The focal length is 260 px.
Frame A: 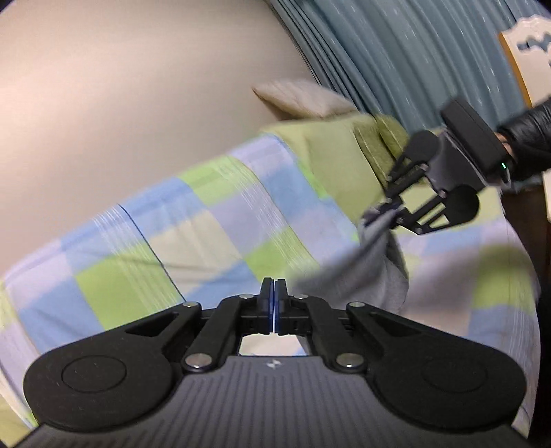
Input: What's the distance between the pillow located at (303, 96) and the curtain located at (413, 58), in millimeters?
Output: roughly 839 mm
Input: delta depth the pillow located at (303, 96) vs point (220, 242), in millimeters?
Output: roughly 562 mm
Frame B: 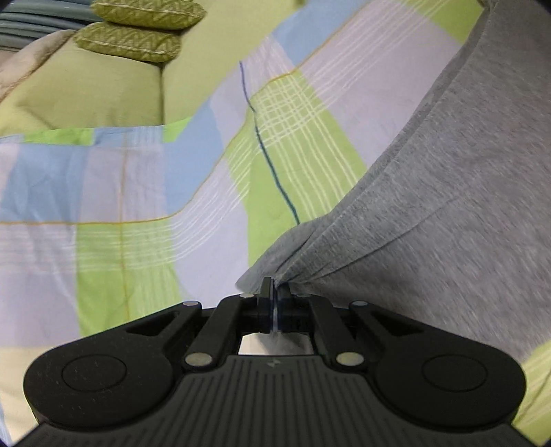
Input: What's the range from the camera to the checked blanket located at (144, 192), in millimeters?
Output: roughly 385 mm
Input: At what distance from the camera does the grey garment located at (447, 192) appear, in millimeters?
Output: roughly 139 mm
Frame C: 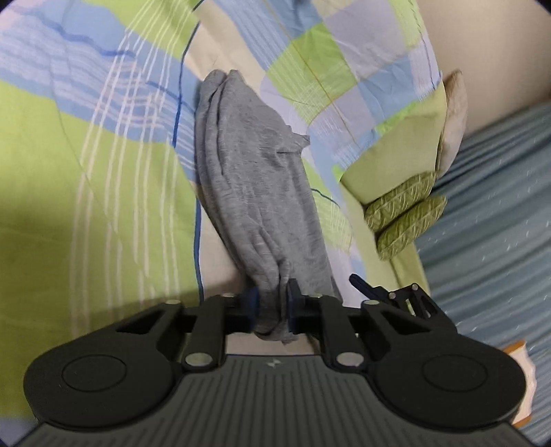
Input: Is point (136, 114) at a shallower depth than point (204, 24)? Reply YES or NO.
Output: YES
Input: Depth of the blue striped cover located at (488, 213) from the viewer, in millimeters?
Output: roughly 1220 mm
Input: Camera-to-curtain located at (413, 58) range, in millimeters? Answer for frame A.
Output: roughly 1198 mm
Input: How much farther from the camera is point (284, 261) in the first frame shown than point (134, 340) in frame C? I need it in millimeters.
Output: 602 mm
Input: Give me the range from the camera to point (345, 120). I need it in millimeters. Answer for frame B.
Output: roughly 199 mm
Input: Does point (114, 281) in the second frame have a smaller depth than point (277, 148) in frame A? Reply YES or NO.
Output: YES
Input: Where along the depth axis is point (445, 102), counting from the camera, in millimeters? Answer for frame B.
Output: roughly 142 mm
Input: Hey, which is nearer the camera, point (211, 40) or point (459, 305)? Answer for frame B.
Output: point (459, 305)
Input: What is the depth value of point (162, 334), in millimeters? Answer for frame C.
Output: roughly 67 mm
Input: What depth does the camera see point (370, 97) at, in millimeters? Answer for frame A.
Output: roughly 1431 mm
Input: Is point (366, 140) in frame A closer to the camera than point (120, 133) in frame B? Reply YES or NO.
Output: NO
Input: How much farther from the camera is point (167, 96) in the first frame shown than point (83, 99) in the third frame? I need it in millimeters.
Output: 793 mm
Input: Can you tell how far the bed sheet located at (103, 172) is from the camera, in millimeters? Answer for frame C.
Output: roughly 101 mm
